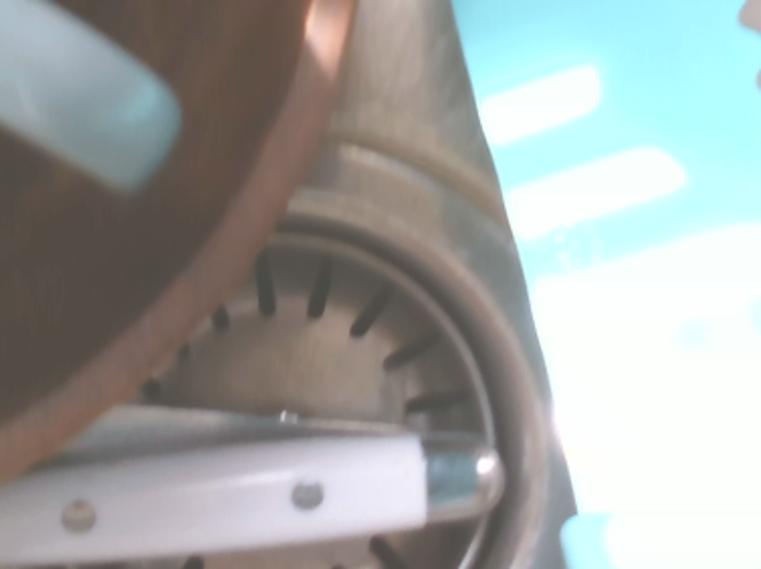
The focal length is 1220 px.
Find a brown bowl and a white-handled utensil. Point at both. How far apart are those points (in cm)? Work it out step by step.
Brown bowl: pixel (158, 31), depth ≈ 19.9 cm
White-handled utensil: pixel (198, 495), depth ≈ 19.2 cm
Difference across the image ≈ 7.4 cm
Depth difference = 19.9 − 19.2 = 0.7 cm
Straight-line distance = √(difference across the image² + depth difference²) = √(7.4² + 0.7²) = 7.4 cm
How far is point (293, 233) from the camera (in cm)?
21.7
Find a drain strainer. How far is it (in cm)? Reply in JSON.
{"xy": [360, 374], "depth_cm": 22.5}
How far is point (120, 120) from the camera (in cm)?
13.4
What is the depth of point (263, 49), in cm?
17.5
